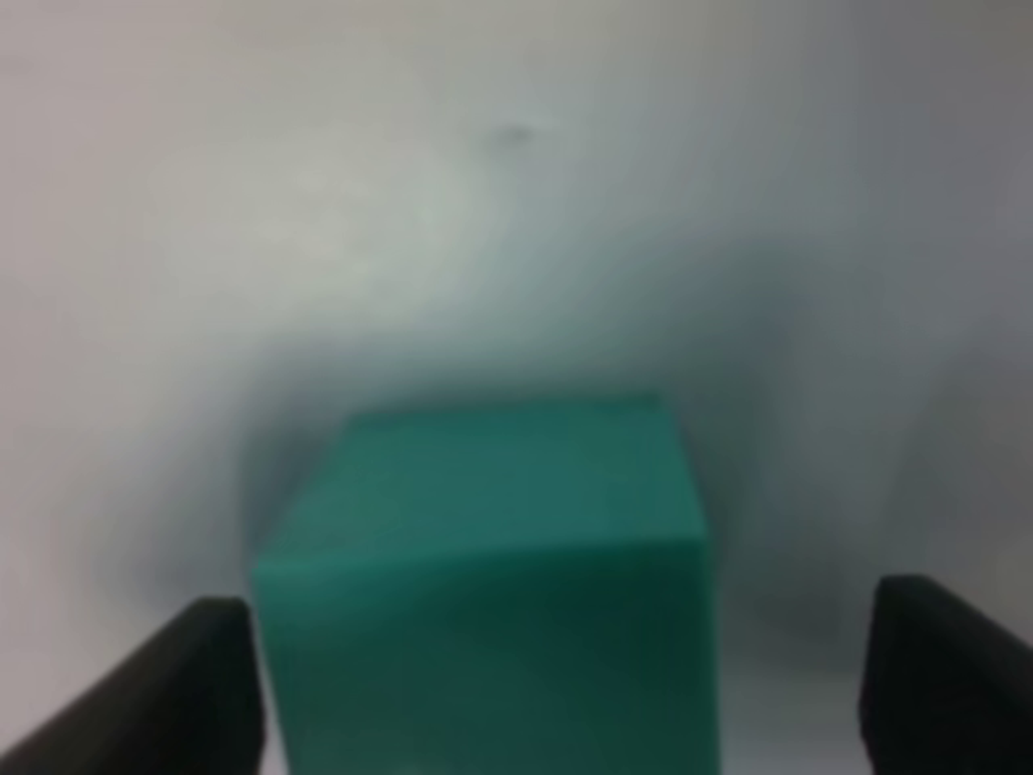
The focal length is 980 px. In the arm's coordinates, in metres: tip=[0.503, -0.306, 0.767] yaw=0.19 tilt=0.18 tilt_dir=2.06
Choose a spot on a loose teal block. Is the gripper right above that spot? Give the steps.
Loose teal block: pixel (486, 565)
Spot straight below the gripper: (540, 633)
Offset right in the picture ≈ -0.006 m
Offset up in the picture ≈ 0.018 m
Picture right, in the arm's axes = (cos(yaw), sin(yaw)) = (cos(0.19), sin(0.19)) = (0.982, 0.189)
Picture up, in the arm's axes = (-sin(yaw), cos(yaw)) = (-0.189, 0.982)
Move = offset right × picture right + offset up × picture up = -0.006 × (0.982, 0.189) + 0.018 × (-0.189, 0.982) = (-0.009, 0.017) m
Goal = tip + move = (0.503, -0.306) + (-0.009, 0.017) = (0.494, -0.289) m
Length of the move = √((-0.009)² + 0.017²) = 0.019 m
Lined up (within 0.02 m)? 0.019 < 0.02, so yes
